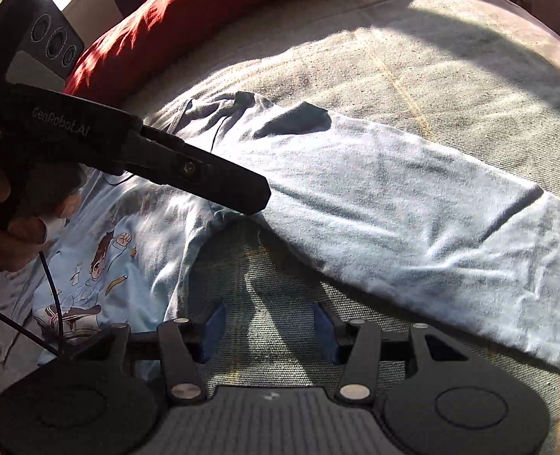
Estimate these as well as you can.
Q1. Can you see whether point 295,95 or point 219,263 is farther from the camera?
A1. point 295,95

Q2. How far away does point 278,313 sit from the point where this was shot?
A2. 17.5 centimetres

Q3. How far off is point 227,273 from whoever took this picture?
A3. 20.2 centimetres

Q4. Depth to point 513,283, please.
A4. 12.1 centimetres

